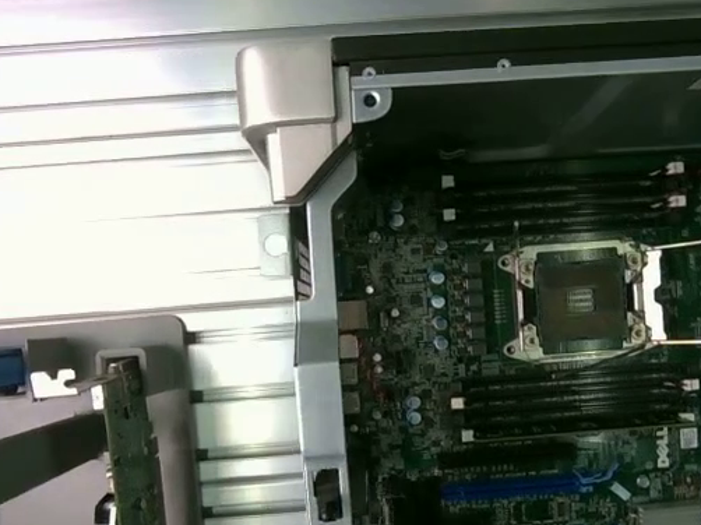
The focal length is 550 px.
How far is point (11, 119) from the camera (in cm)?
36.4
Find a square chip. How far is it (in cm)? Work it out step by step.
Location: (583, 293)
Edges: (578, 255), (583, 349)
Size in pixels = √((583 - 578)² + (349 - 255)²) = 94 px
Real size ≈ 6.1 cm
Distance from the camera = focal length · real size / size in pixels = 550 · 6.1 / 94 = 35.7 cm
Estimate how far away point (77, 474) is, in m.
0.368
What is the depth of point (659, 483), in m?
0.360
